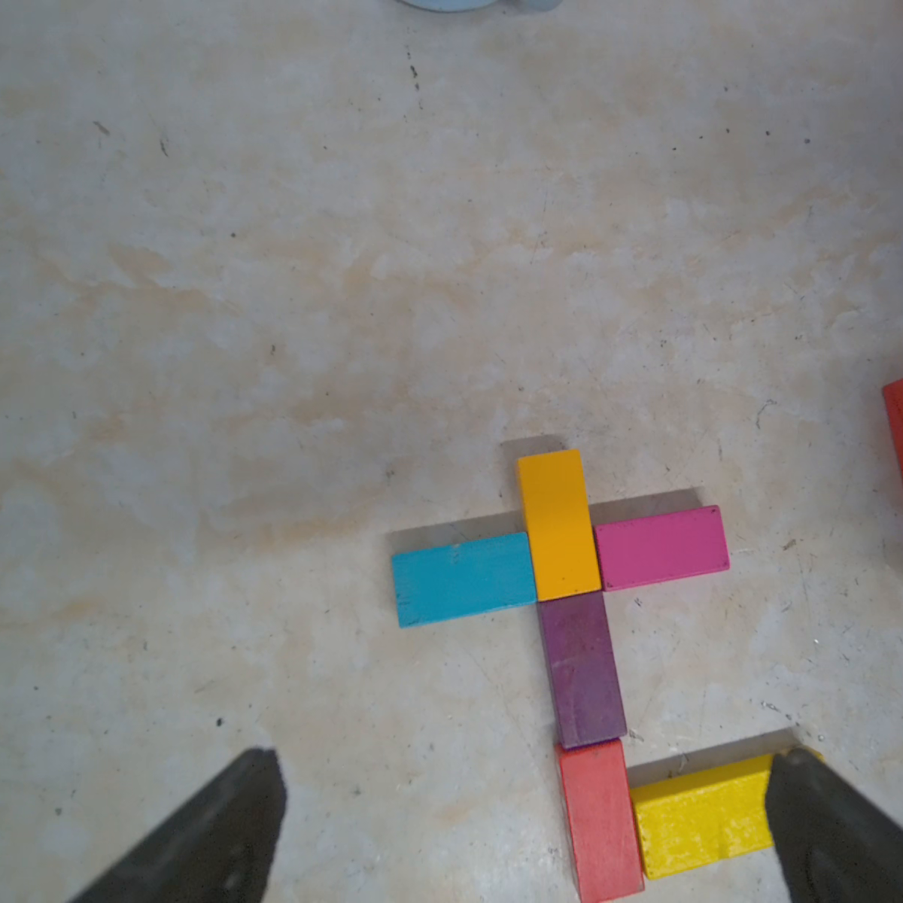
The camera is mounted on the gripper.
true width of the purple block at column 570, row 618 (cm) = 2.9
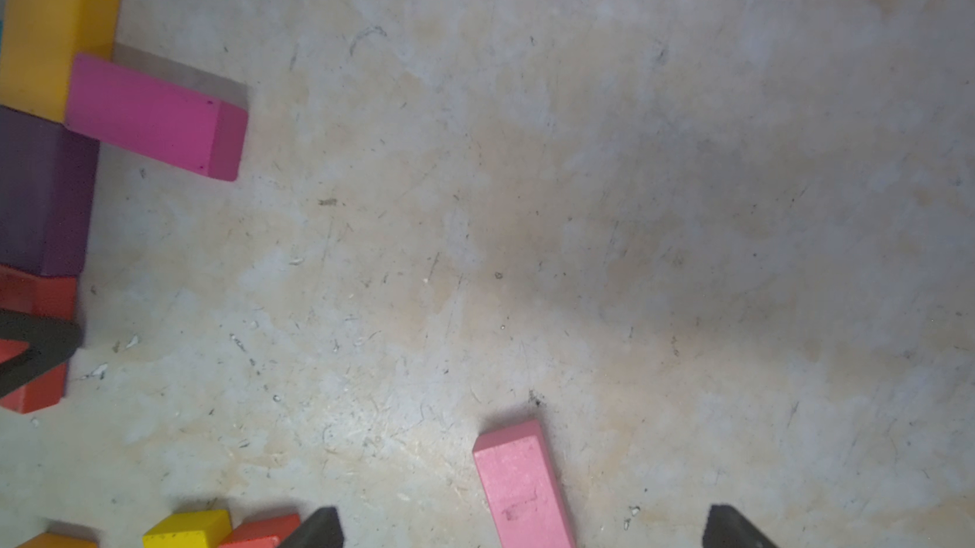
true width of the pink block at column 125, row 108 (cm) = 2.7
